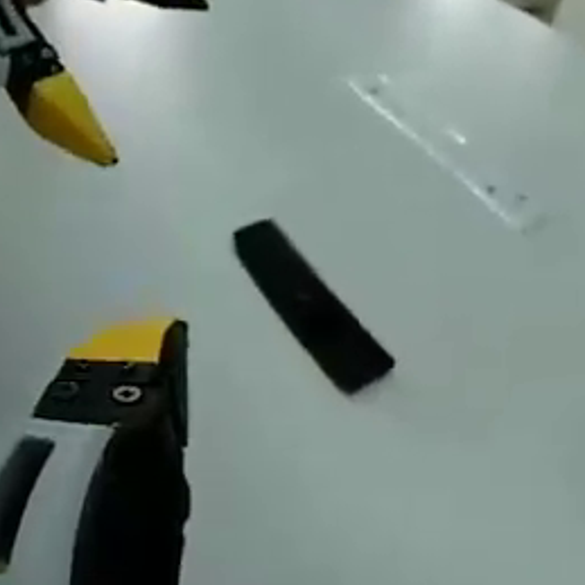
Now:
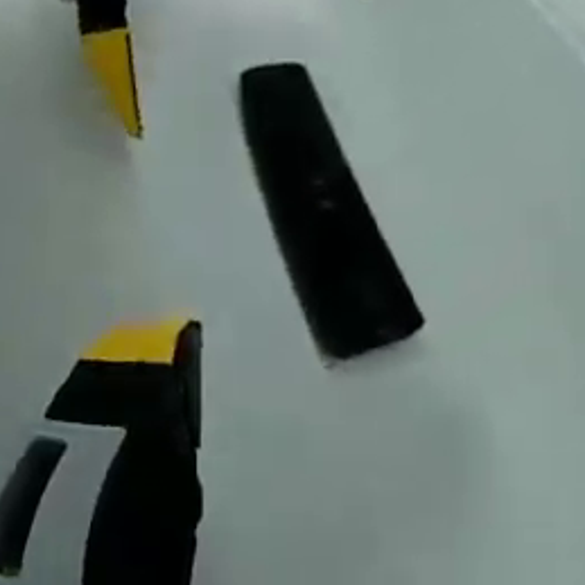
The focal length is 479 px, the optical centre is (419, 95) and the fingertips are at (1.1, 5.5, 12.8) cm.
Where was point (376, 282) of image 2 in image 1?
[350, 337]
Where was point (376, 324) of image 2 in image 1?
[359, 367]
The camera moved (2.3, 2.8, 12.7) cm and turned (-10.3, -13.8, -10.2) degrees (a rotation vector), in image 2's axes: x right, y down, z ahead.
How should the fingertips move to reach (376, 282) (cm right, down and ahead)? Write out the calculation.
In image 1: (350, 337)
Lens distortion: too large to triangulate
Depth by eye ~ 17.4 cm
Right of the camera ~ -1.6 cm
Down from the camera ~ 7.2 cm
Offset = (right, down, depth) - fingertips = (-1.6, 7.2, 17.4) - (1.1, 5.5, 12.8) = (-2.7, 1.7, 4.6) cm
Is that point where the fingertips would close? no
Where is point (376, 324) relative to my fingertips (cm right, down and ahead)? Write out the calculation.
In image 1: (359, 367)
Lens distortion: too large to triangulate
Depth by eye ~ 16.2 cm
Right of the camera ~ -1.6 cm
Down from the camera ~ 8.5 cm
Offset = (right, down, depth) - fingertips = (-1.6, 8.5, 16.2) - (1.1, 5.5, 12.8) = (-2.7, 3.0, 3.4) cm
Is that point where the fingertips would close? no
